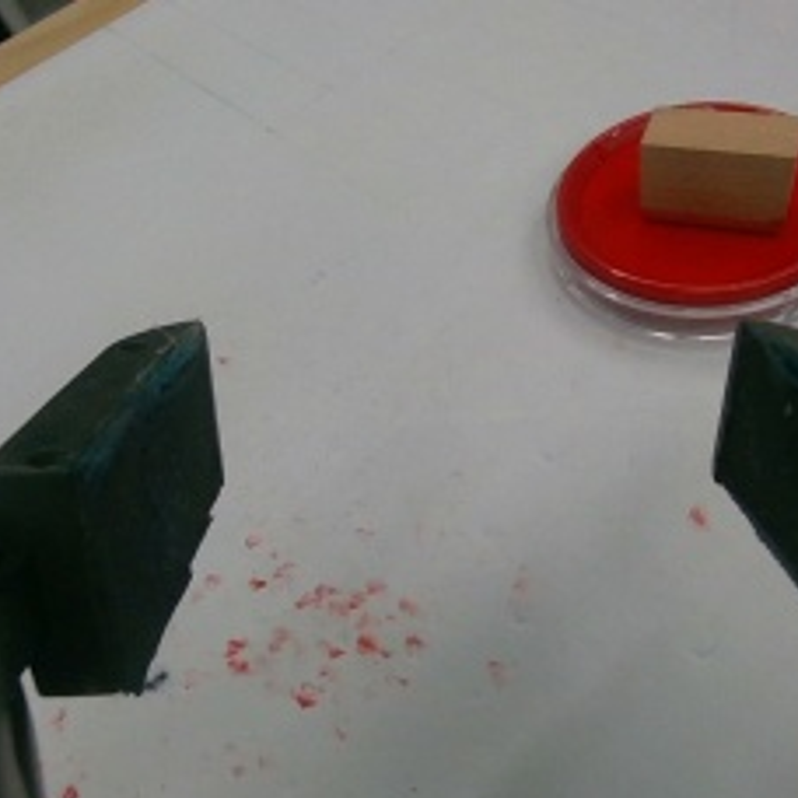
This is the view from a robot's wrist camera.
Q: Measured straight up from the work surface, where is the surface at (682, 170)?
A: Its height is 2.9 centimeters.
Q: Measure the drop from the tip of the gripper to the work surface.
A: The tips are 7.0 centimeters up.
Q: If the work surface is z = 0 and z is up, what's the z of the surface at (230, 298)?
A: It's 0.0 centimeters up.
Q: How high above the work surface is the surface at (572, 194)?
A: Its height is 1.5 centimeters.
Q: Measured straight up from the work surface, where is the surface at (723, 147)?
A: Its height is 3.5 centimeters.
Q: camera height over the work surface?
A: It's 15.4 centimeters up.
